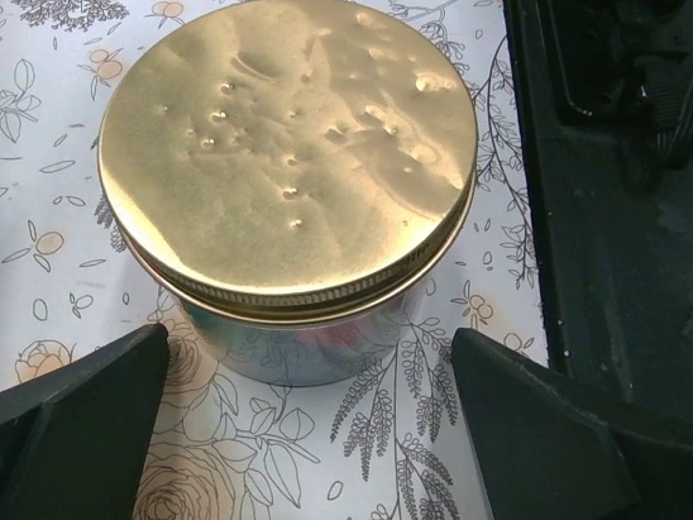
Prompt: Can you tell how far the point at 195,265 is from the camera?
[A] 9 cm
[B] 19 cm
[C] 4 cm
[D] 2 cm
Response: [A]

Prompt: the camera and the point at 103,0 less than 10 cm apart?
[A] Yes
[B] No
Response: [B]

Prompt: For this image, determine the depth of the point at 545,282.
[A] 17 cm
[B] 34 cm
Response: [A]

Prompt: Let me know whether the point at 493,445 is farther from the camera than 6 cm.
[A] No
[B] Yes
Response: [B]

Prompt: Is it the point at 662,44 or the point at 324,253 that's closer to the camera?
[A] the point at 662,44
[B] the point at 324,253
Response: [B]

